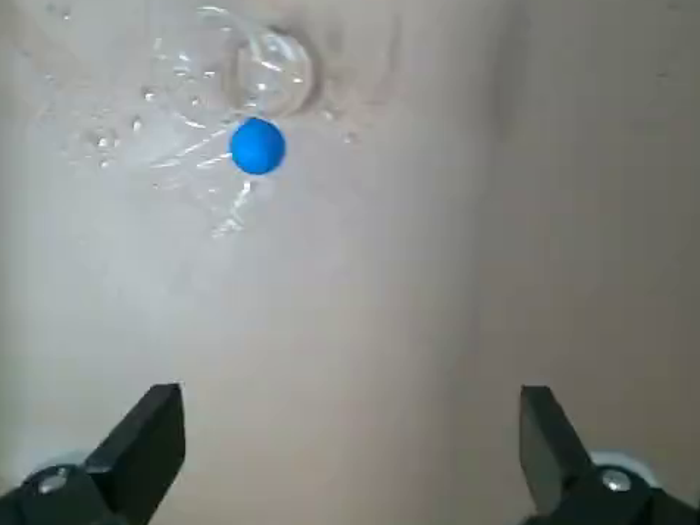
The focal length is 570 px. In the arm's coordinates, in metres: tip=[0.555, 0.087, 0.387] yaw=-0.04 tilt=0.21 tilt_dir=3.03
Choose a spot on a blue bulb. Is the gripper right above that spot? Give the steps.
Blue bulb: pixel (256, 146)
Spot straight below the gripper: (466, 209)
Gap right in the image ≈ -0.108 m
Gap up in the image ≈ 0.064 m
Image right, in the arm's axes = (cos(yaw), sin(yaw)) = (cos(-0.04), sin(-0.04)) = (0.999, -0.040)
Image up, in the arm's axes = (-sin(yaw), cos(yaw)) = (0.040, 0.999)
Move = gap right × image right + gap up × image up = -0.108 × (0.999, -0.040) + 0.064 × (0.040, 0.999) = (-0.105, 0.068) m
Goal = tip + move = (0.555, 0.087) + (-0.105, 0.068) = (0.450, 0.155) m
Length of the move = √((-0.105)² + 0.068²) = 0.125 m
Lined up (within 0.02 m)? 0.125 ≥ 0.02, so no
